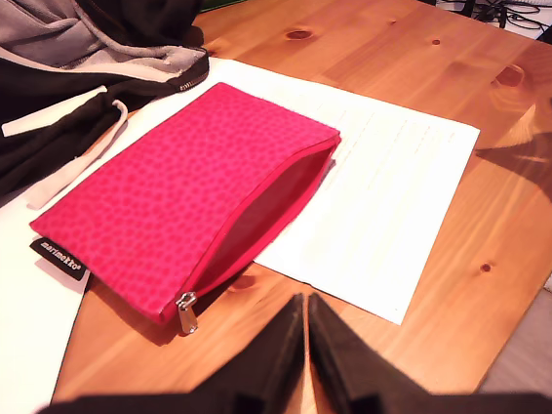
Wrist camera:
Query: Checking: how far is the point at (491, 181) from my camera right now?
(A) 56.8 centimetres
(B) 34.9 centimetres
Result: B
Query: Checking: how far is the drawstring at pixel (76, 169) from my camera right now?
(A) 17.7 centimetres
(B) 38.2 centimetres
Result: B
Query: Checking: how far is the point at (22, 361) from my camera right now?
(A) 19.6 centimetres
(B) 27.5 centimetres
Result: B
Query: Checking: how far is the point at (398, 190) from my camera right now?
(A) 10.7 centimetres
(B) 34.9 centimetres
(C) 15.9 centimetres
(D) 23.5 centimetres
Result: B
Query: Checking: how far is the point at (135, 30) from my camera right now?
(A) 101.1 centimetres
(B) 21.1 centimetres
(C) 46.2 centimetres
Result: C
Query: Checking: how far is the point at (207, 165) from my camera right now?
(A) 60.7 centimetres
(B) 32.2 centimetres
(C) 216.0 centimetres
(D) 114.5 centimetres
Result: B
